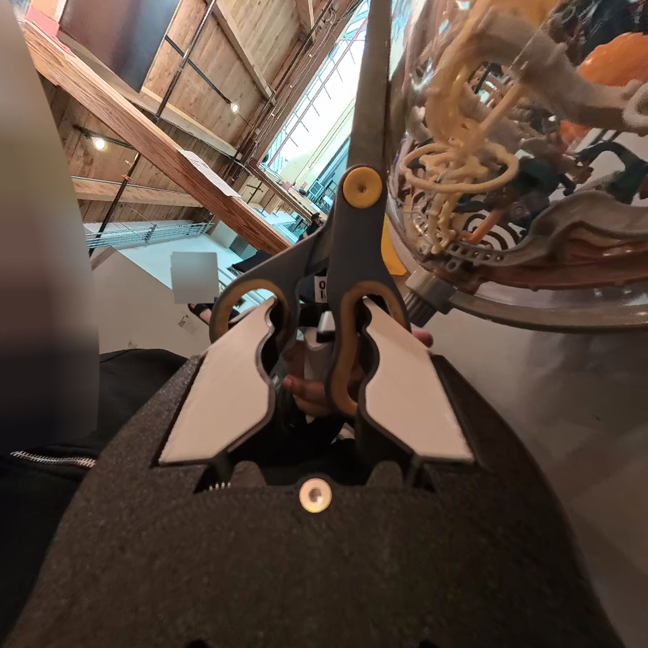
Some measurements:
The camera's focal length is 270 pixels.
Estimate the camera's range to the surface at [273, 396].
7.8 cm
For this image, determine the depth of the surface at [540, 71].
7.3 cm
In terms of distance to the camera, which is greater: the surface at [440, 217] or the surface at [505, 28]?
the surface at [440, 217]
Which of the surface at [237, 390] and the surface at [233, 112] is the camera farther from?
the surface at [233, 112]
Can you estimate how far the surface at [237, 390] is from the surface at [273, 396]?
1.1 cm
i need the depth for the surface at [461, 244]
11.8 cm
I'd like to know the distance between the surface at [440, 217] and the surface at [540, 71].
4.9 cm
